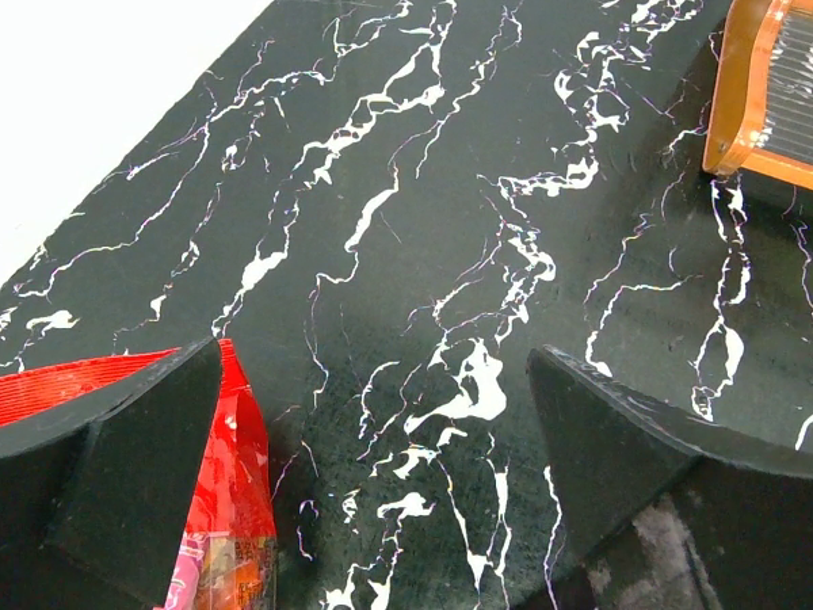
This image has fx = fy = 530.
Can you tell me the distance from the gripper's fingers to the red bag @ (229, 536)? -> About 0.073 m.
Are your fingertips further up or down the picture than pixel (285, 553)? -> Up.
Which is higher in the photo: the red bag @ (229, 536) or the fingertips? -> The fingertips.
